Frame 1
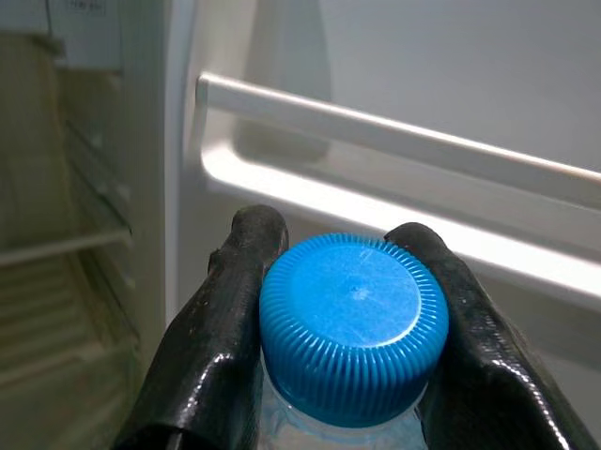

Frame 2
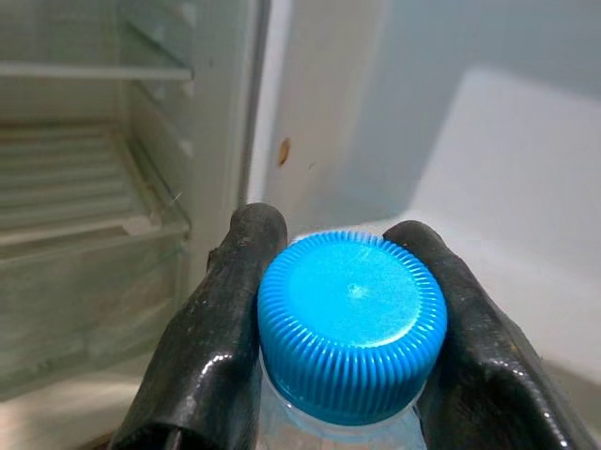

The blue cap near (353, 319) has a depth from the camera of 0.06 m.
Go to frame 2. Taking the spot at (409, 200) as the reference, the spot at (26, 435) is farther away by 0.19 m.
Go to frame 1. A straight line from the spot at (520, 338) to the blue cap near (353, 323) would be 0.03 m long.
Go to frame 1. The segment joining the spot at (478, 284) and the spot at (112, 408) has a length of 0.65 m.
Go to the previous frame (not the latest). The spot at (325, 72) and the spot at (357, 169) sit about 0.06 m from each other.
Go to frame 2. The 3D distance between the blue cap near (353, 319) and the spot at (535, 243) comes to 0.20 m.
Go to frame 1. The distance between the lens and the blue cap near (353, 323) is 0.06 m.
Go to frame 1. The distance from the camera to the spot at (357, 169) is 0.18 m.
